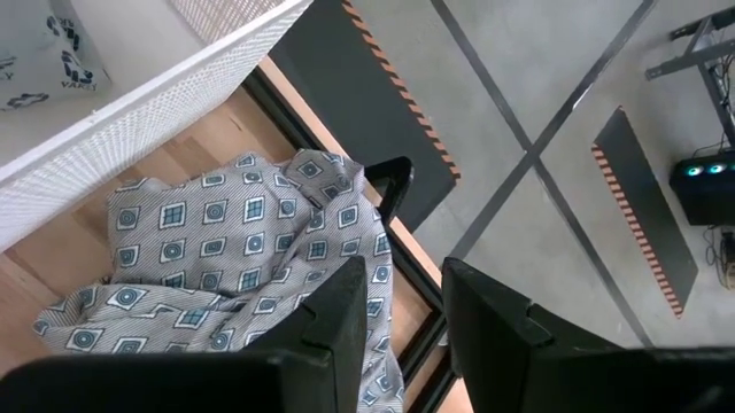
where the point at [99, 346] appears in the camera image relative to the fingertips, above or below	below
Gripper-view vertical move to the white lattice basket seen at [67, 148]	up
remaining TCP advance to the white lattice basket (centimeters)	3.7
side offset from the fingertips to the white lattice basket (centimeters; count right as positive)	-12.3
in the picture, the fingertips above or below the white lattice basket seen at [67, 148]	below
